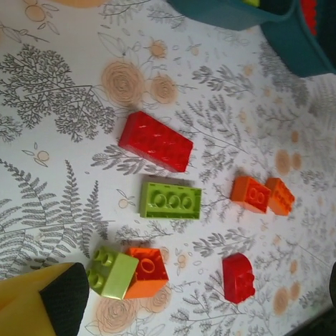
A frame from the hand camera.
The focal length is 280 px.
### Hey, how wide's the rounded red brick at x=238, y=277? I need it in cm. Number only.
3.8

### What is the maximum extent of the rounded red brick at x=238, y=277? I need it in cm. Number only.
5.4

